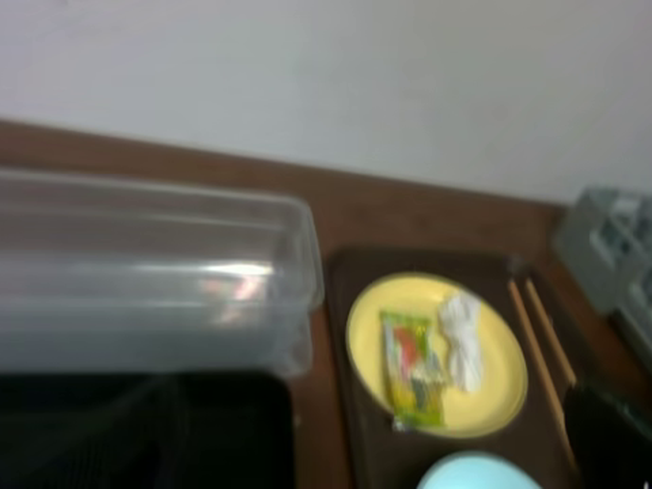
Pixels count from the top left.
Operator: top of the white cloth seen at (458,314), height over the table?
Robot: 0.03 m
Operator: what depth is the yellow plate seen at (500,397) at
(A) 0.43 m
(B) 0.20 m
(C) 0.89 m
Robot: (A)
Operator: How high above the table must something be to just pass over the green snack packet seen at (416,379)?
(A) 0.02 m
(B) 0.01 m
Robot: (A)
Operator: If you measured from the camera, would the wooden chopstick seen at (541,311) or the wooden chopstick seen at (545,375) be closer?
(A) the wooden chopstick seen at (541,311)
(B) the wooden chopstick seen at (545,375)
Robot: (B)
